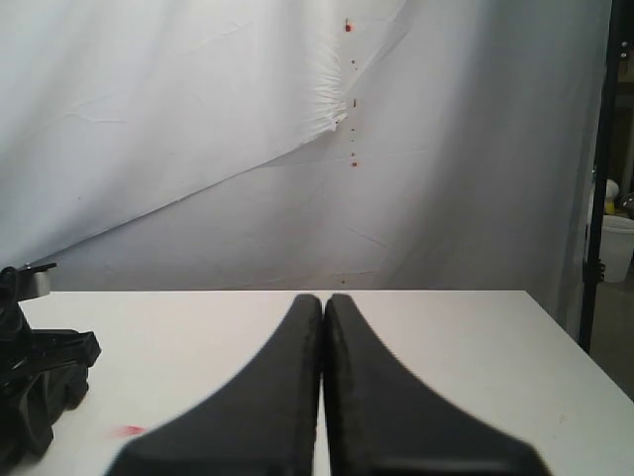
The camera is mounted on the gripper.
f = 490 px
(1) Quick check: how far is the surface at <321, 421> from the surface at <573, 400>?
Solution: 10 inches
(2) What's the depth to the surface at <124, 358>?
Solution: 22 inches
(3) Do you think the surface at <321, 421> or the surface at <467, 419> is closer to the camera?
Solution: the surface at <467, 419>
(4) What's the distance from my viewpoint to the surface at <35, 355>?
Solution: 17 inches
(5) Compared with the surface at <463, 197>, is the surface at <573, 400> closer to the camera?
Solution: yep
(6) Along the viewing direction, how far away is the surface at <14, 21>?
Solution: 34 inches
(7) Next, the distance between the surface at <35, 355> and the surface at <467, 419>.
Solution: 18 inches
